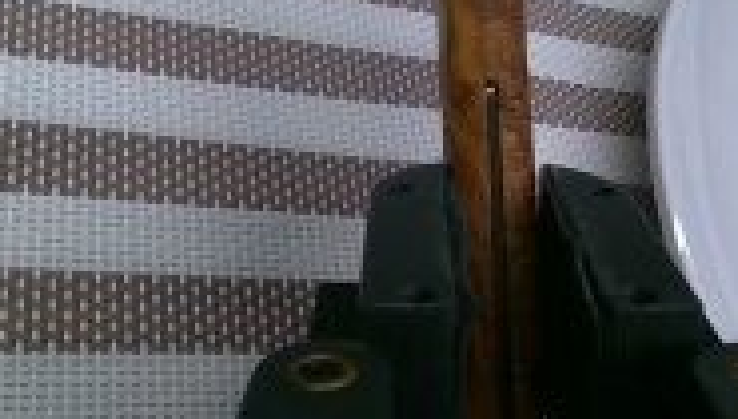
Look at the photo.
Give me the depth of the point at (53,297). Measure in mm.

116

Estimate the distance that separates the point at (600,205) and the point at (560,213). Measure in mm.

5

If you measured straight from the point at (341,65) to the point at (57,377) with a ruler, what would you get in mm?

70

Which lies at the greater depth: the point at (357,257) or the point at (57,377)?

point at (357,257)

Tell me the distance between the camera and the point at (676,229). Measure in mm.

139

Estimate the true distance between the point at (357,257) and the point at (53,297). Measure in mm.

44

